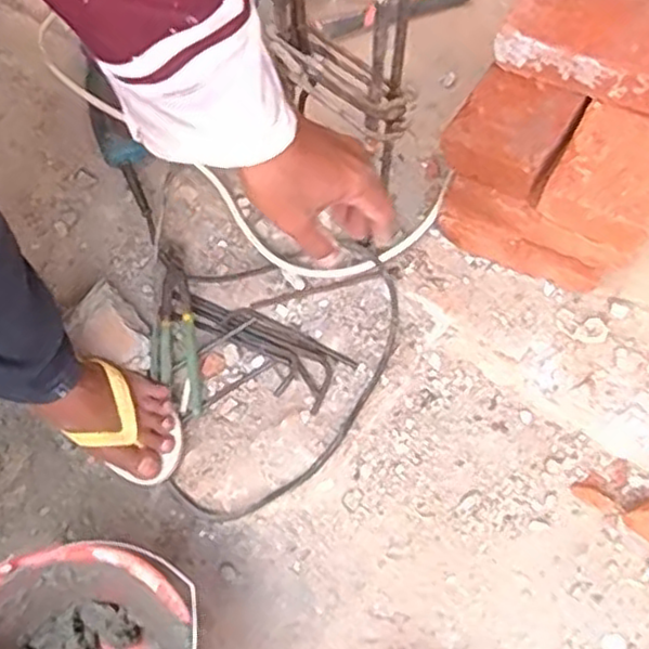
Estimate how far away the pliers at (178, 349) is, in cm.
91.4
